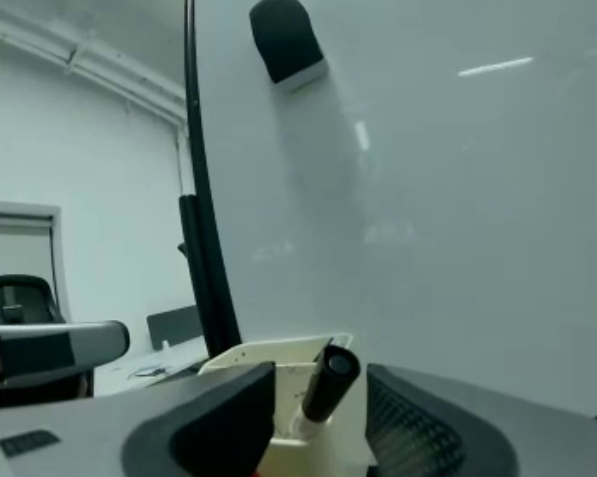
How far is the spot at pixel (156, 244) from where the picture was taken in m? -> 2.009
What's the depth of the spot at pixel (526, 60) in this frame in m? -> 0.150
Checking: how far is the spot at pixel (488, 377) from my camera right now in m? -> 0.160
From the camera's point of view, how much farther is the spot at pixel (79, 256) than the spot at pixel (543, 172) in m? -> 1.264
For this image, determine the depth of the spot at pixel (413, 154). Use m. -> 0.190
